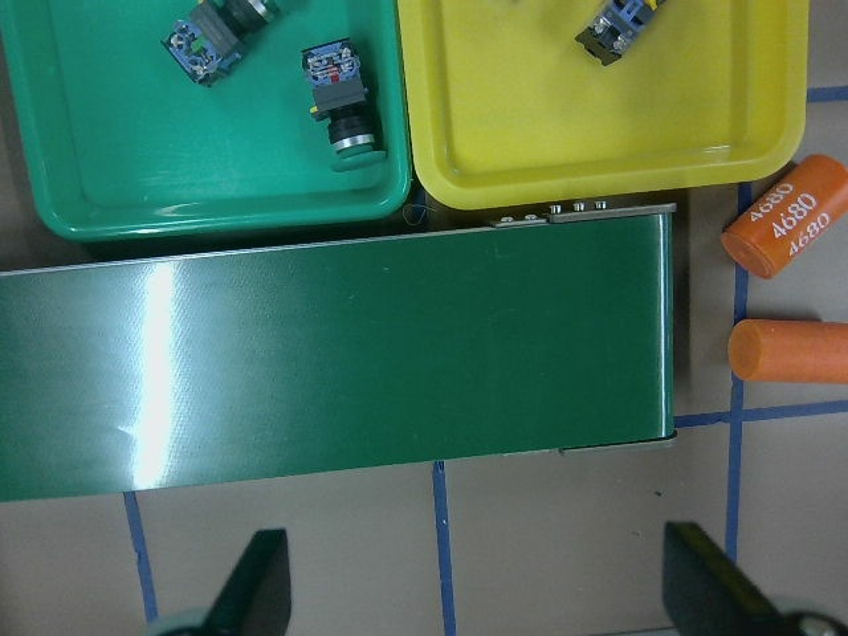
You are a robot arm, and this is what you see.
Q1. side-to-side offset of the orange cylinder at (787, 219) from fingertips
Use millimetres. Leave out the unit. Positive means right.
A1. 229

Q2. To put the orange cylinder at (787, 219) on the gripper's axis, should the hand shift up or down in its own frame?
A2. up

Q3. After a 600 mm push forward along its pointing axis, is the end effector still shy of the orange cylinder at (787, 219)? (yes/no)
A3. No

